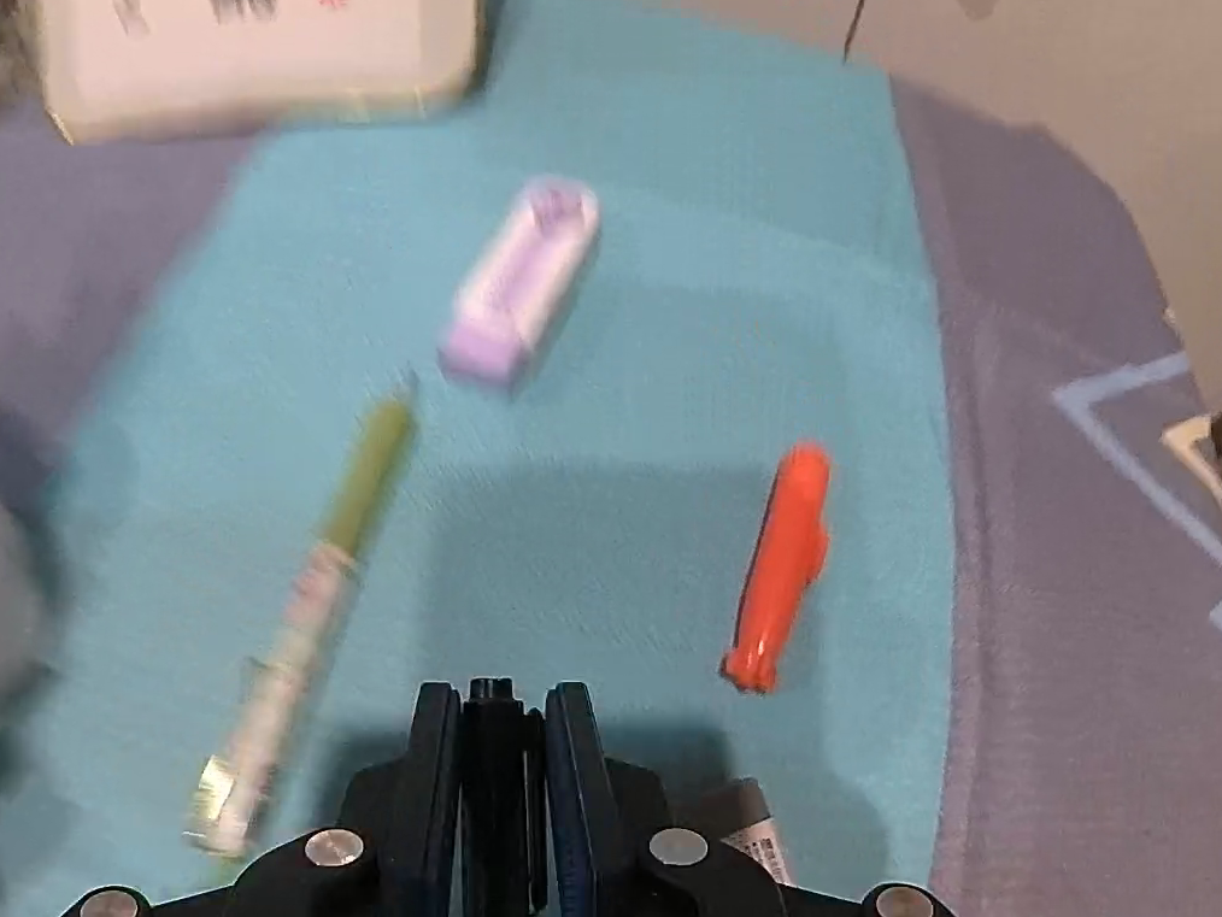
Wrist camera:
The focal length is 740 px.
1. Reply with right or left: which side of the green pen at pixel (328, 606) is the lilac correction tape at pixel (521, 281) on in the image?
right
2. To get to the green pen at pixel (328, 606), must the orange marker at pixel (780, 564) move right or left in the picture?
left
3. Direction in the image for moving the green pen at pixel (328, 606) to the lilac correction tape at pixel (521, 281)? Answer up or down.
up
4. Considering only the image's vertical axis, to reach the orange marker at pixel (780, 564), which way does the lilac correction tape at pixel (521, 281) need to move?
down
